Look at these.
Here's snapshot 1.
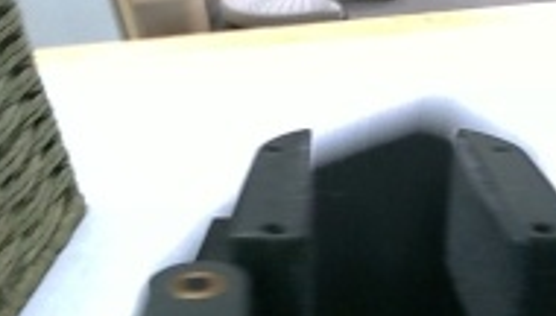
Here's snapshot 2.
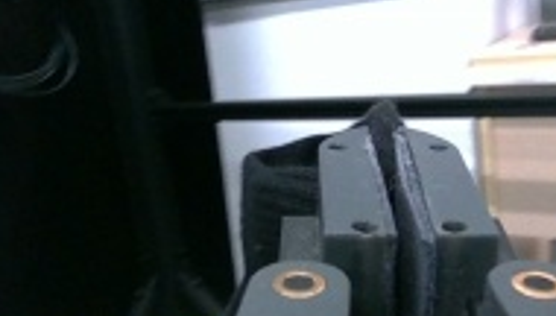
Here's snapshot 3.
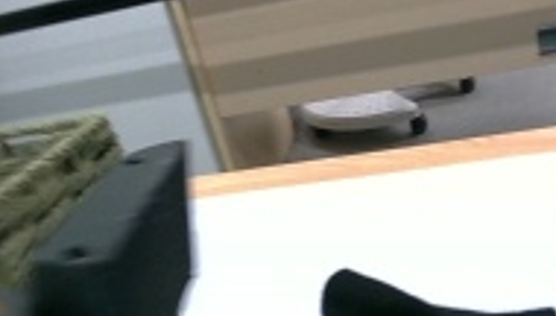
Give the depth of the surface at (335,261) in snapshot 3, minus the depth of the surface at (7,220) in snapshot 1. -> 13.7 centimeters
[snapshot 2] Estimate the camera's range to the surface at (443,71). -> about 141.2 centimeters
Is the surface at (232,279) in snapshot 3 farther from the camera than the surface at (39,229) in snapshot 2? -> no
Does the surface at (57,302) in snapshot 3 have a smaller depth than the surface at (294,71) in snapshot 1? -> yes
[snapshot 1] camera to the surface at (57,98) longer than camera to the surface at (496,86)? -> yes
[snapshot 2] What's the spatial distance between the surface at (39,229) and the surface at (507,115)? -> about 108.4 centimeters
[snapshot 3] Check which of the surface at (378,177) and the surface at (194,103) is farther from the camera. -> the surface at (194,103)
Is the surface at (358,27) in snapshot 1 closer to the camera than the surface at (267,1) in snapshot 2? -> yes
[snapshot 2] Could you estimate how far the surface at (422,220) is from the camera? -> about 8.4 centimeters
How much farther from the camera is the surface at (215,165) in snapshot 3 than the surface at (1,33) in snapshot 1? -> 148.8 centimeters
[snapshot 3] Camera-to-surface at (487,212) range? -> about 35.4 centimeters
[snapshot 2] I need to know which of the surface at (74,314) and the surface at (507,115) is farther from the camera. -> the surface at (74,314)
